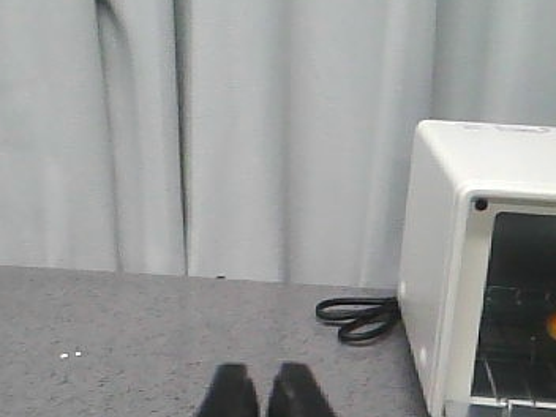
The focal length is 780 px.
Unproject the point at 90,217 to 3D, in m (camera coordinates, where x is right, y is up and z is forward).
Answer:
(-0.195, -0.009, 0.809)

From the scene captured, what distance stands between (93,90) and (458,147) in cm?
37.0

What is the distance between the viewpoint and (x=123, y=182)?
803mm

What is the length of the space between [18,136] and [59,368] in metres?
0.266

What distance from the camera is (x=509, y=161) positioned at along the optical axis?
21.78 inches

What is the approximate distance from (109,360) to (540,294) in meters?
0.363

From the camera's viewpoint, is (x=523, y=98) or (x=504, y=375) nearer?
(x=504, y=375)

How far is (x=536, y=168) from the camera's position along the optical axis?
21.37 inches

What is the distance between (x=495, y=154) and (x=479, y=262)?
4.15 inches

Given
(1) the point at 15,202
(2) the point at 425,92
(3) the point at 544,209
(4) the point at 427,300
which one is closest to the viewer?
(3) the point at 544,209

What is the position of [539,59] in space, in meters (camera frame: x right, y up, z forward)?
(0.251, 0.144, 0.754)

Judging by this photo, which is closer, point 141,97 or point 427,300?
point 427,300

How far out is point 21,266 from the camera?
833mm

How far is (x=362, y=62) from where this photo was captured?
753mm

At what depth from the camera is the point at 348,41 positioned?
0.748 metres

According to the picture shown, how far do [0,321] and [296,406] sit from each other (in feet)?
2.207

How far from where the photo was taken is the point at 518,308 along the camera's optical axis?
0.640m

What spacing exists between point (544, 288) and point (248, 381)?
0.588 m

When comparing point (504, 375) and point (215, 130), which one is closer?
point (504, 375)

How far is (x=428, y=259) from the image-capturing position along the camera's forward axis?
58.4 cm

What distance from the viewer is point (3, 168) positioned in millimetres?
802

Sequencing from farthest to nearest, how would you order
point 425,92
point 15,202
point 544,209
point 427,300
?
point 15,202 > point 425,92 > point 427,300 > point 544,209

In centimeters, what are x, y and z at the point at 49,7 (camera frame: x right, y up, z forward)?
(-21.7, 19.2, 73.9)
